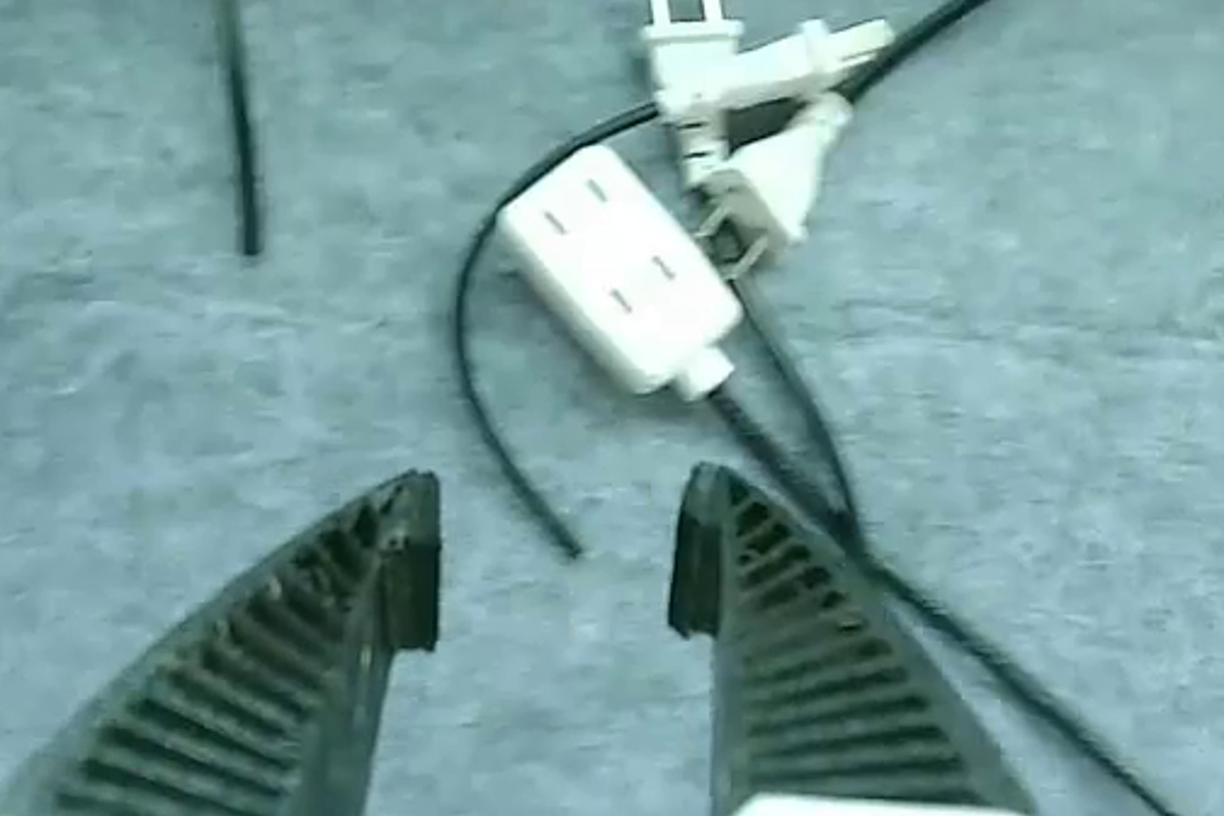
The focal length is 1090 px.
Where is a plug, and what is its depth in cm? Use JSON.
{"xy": [618, 268], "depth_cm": 23.1}
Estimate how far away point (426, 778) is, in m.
0.227
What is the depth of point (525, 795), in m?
0.226
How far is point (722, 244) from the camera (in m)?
0.251
